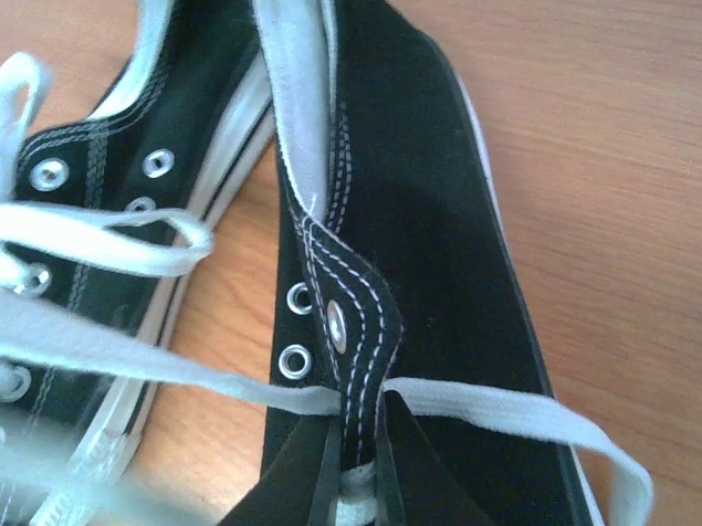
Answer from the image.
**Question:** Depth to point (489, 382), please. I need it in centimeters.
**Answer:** 10.5 cm

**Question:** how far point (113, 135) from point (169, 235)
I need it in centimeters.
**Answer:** 4.1 cm

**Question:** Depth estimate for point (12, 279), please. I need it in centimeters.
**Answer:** 13.4 cm

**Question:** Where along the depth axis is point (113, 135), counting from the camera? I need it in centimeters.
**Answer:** 14.8 cm

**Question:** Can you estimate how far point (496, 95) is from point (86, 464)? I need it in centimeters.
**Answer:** 18.6 cm

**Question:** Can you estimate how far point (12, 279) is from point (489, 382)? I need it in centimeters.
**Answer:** 14.5 cm

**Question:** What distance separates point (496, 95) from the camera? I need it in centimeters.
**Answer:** 15.4 cm

